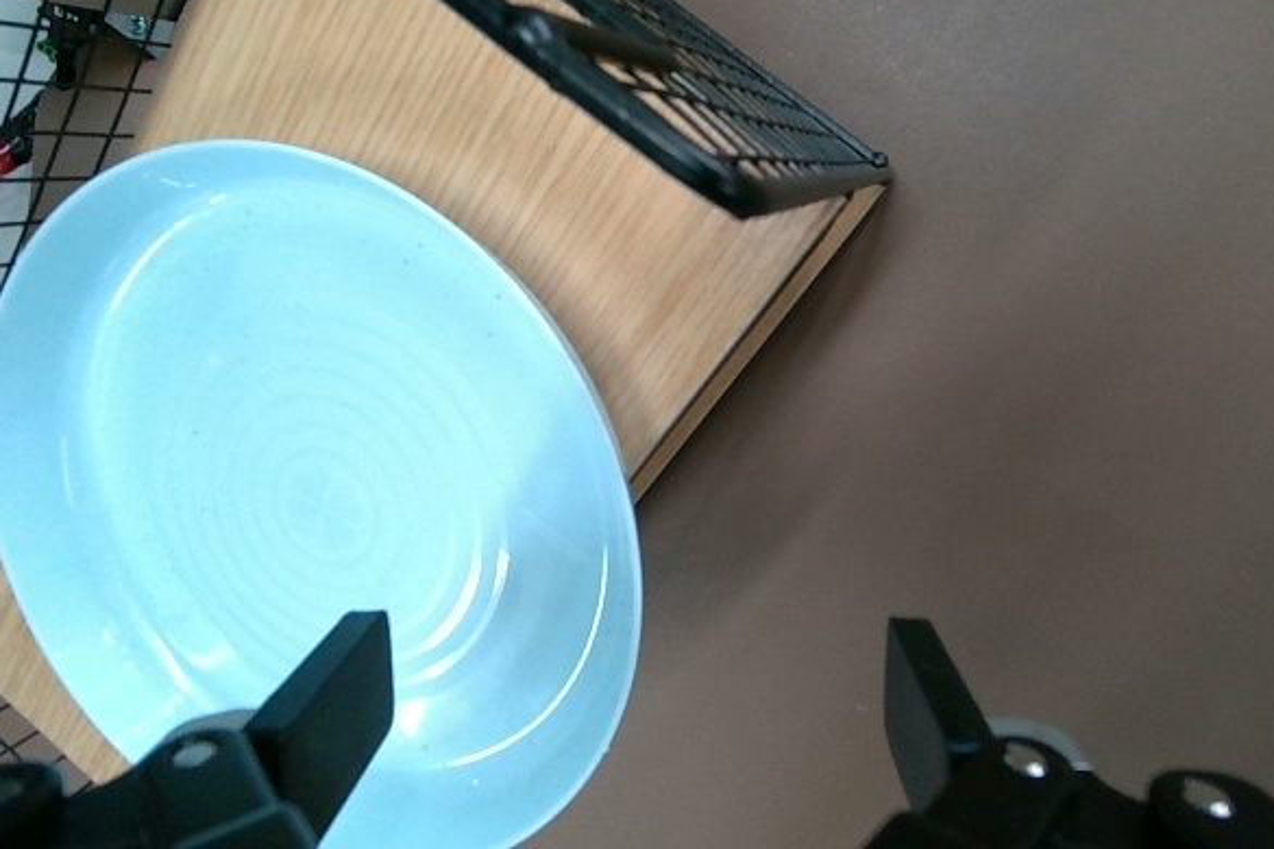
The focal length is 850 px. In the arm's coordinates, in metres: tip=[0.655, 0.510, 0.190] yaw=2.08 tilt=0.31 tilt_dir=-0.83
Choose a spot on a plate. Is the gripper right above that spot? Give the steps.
Plate: pixel (286, 501)
Going straight down, the gripper lands at: (812, 391)
Offset right in the picture ≈ -0.109 m
Offset up in the picture ≈ 0.006 m (as if seen from straight overhead; perspective puts the point's pixel below the landing spot)
Picture right, in the arm's axes = (cos(yaw), sin(yaw)) = (cos(2.08), sin(2.08)) = (-0.487, 0.873)
Picture up, in the arm's axes = (-sin(yaw), cos(yaw)) = (-0.873, -0.487)
Move = offset right × picture right + offset up × picture up = -0.109 × (-0.487, 0.873) + 0.006 × (-0.873, -0.487) = (0.048, -0.098) m
New position = tip + move = (0.655, 0.510) + (0.048, -0.098) = (0.703, 0.412) m
Distance to move = √(0.048² + (-0.098)²) = 0.109 m
Lined up (within 0.02 m)? 0.109 ≥ 0.02, so no
